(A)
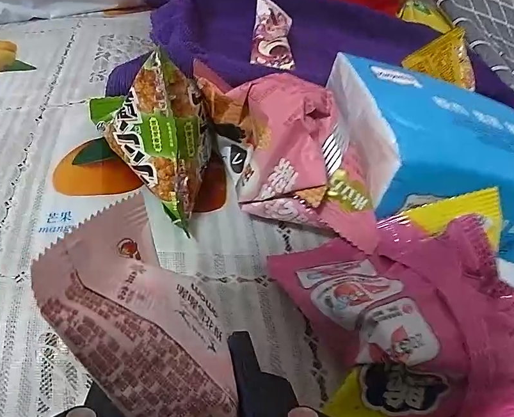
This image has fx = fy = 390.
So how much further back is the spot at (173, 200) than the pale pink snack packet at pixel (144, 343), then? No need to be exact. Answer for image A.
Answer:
9 cm
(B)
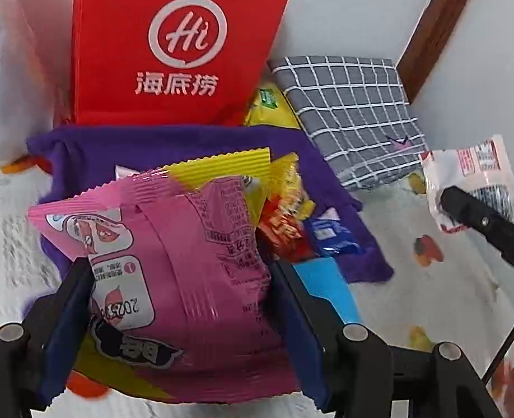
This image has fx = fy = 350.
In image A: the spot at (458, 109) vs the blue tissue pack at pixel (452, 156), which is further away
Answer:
the spot at (458, 109)
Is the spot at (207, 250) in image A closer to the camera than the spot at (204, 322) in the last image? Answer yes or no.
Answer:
no
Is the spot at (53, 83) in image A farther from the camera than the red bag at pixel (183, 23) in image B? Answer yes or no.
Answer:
no
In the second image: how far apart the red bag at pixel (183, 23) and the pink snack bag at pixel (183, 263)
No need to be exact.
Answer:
29 cm
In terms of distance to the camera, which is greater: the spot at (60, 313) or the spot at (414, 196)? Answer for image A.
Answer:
the spot at (414, 196)
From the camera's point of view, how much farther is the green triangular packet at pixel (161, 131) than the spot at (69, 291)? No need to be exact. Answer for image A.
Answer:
8 cm
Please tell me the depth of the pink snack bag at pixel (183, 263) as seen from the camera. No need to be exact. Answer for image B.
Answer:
10 cm
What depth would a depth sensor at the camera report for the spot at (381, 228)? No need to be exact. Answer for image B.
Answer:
47 cm
